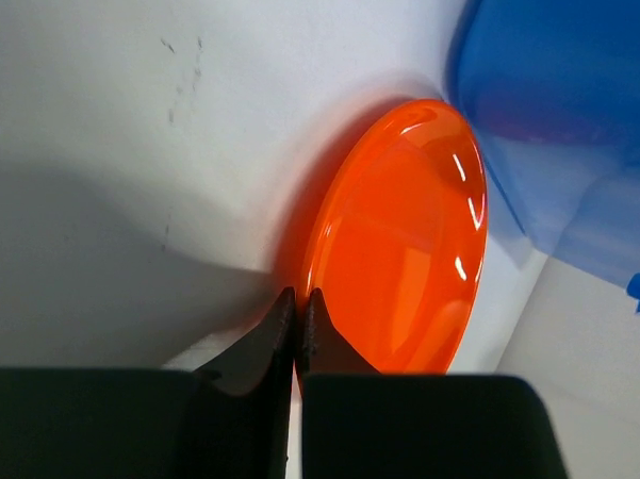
the depth at the spot at pixel (479, 39) (centimeters)? Number only.
17.7
Estimate how far from the lens the spot at pixel (475, 217) is. Use centimeters. Number only.
23.0
Who's farther from the camera here, the spot at pixel (232, 21) or the spot at pixel (442, 84)?
spot at pixel (442, 84)
which is nearer, the spot at pixel (585, 401) or the spot at pixel (64, 219)
spot at pixel (64, 219)
Work out how far the spot at pixel (255, 459) is from the camera's viewpoint. Use centimeters. Number only.
6.0
How far is the spot at pixel (585, 401) located from the spot at pixel (232, 21) (centimeters)? Number only.
94.5
Not the pixel distance, the real one: how far is the spot at pixel (255, 459) from the spot at pixel (442, 84) (centimeters)? Number only.
18.1
